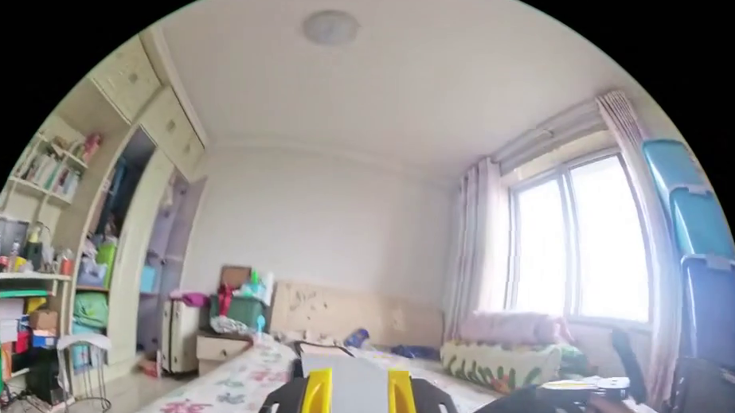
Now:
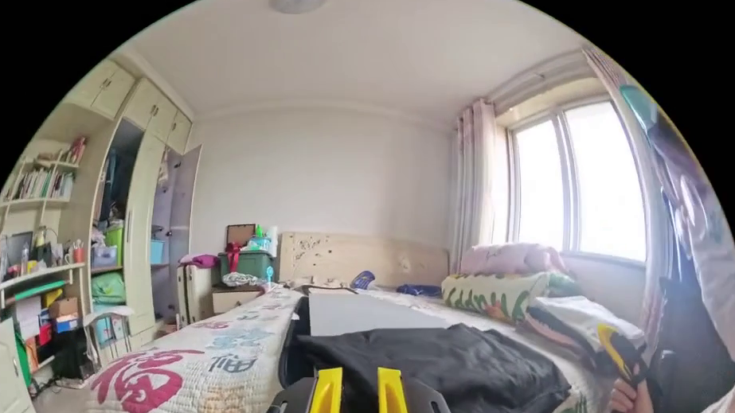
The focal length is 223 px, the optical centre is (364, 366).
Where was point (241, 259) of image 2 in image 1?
[232, 304]
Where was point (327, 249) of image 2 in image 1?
[323, 303]
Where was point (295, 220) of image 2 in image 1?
[292, 269]
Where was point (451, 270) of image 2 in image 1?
[447, 333]
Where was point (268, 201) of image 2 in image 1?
[267, 246]
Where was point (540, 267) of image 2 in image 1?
[549, 340]
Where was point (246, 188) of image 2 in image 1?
[247, 229]
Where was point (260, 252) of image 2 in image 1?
[253, 299]
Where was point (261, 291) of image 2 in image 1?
[250, 342]
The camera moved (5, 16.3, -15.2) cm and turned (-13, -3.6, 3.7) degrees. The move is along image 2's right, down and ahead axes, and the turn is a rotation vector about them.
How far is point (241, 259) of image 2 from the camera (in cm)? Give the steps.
Match in image 1: (232, 304)
Lens distortion: too large to triangulate
Depth by eye ≈ 216.6 cm
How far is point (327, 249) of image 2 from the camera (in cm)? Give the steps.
Match in image 1: (323, 303)
Lens distortion: too large to triangulate
Depth by eye ≈ 264.1 cm
